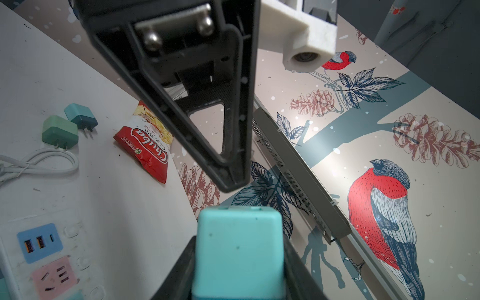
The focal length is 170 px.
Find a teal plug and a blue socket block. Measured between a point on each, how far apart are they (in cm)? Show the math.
Teal plug: at (79, 114), depth ≈ 35.2 cm
Blue socket block: at (239, 251), depth ≈ 7.4 cm
Difference across the image ≈ 35.2 cm
Depth difference = 35.2 - 7.4 = 27.8 cm
Total distance = √(difference across the image² + depth difference²) = √(35.2² + 27.8²) = 44.9 cm
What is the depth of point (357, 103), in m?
0.637
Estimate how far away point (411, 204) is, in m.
0.508
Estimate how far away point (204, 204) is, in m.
0.656
